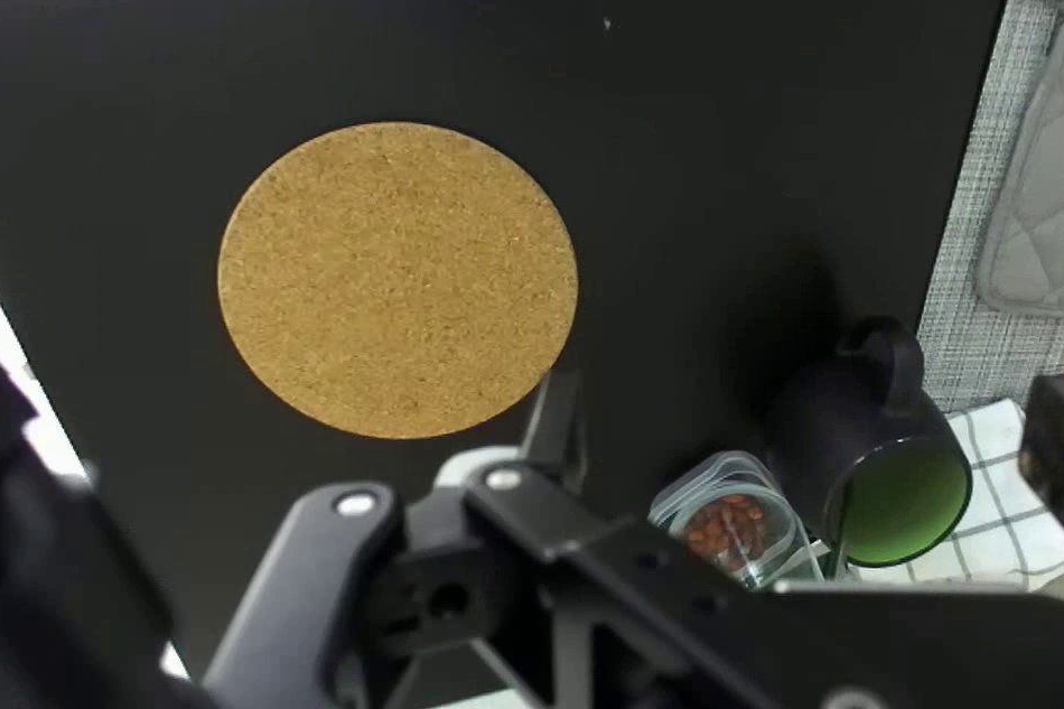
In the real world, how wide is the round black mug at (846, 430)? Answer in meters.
I'd say 0.100 meters.
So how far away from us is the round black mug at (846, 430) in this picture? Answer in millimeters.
I'd say 447 millimeters.
